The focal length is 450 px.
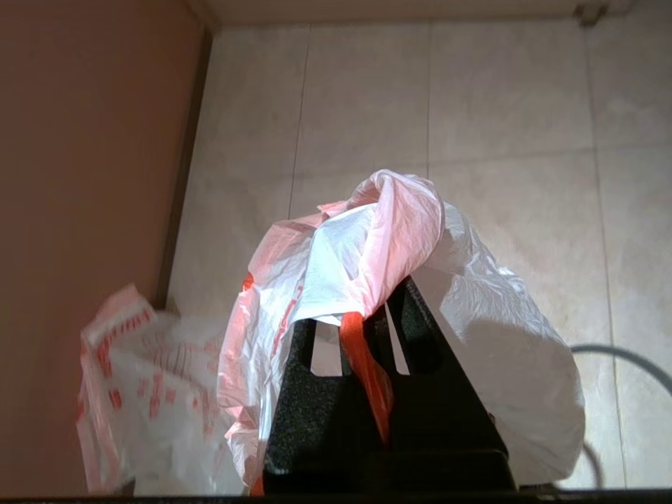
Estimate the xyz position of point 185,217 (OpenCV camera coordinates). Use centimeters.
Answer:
(-37.1, -8.5, 109.5)

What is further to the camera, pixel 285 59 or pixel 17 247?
pixel 285 59

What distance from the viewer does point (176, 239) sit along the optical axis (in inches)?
42.69

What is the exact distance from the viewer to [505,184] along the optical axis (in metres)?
0.865

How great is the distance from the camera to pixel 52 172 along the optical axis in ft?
2.549

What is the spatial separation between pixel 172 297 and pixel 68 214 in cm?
31.7

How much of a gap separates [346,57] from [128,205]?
1.947 ft

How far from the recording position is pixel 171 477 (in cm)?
92.3

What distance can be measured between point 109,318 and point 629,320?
0.918 m

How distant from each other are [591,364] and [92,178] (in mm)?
957

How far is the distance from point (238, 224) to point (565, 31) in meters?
0.781

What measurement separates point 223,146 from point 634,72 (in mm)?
863

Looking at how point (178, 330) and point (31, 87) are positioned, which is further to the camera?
point (178, 330)

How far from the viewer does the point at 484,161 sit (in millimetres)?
888

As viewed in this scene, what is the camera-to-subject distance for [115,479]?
2.550ft

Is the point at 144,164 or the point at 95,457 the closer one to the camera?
the point at 95,457

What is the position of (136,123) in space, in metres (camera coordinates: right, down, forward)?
(-0.440, -0.282, 0.974)

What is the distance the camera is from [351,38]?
1061 millimetres

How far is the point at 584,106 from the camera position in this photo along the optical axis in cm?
85.2

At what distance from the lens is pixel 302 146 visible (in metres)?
1.031

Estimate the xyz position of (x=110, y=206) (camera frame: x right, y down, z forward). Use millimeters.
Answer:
(-461, -92, 901)
